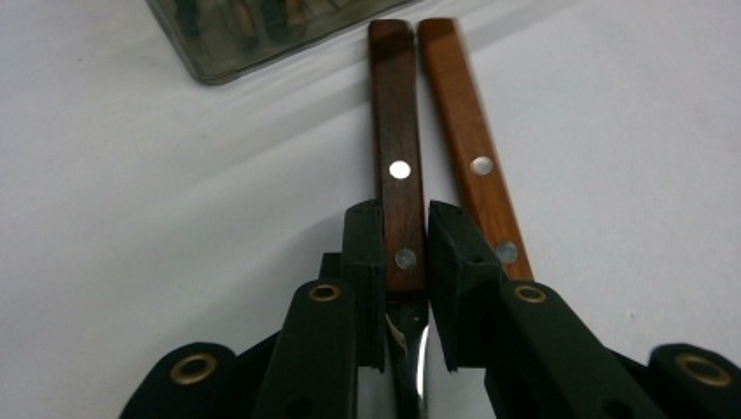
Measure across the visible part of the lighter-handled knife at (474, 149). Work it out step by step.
Real size ≈ 1.3 cm
Edge pixels: (452, 156), (492, 144)
Size in pixels = sqrt((492 - 452)^2 + (156 - 144)^2) = 42 px
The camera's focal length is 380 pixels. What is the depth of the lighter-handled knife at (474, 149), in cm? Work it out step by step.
Distance from the camera = focal length * real size / size in pixels = 380 * 1.3 / 42 = 11.8 cm
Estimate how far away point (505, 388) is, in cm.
6.7
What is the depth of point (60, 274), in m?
0.109
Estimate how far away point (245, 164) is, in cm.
12.4
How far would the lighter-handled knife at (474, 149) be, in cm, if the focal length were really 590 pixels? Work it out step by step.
Distance from the camera = focal length * real size / size in pixels = 590 * 1.3 / 42 = 18.3 cm
